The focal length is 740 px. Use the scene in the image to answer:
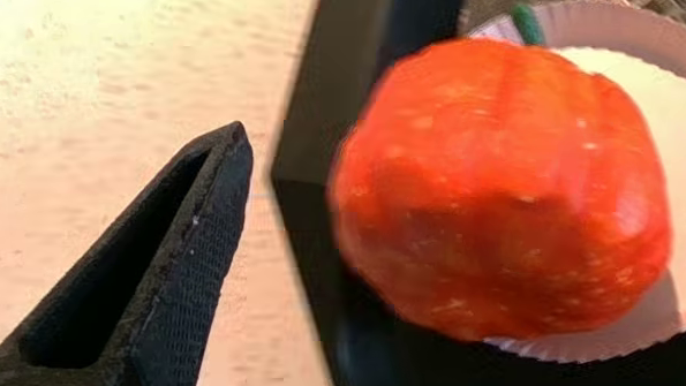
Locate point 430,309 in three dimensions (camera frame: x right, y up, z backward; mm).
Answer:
(22, -28, -184)

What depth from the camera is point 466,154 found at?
0.491 feet

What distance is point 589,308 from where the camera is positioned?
0.547 ft

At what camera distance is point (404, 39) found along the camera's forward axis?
0.783 feet

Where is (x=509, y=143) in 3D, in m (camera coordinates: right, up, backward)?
(0.034, 0.010, -0.149)

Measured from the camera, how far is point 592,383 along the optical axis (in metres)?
0.220

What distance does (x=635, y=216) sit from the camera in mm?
154

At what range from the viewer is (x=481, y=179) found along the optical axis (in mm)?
148

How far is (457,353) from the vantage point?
23.4 cm

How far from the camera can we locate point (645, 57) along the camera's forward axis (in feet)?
0.751

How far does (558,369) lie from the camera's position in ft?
0.734
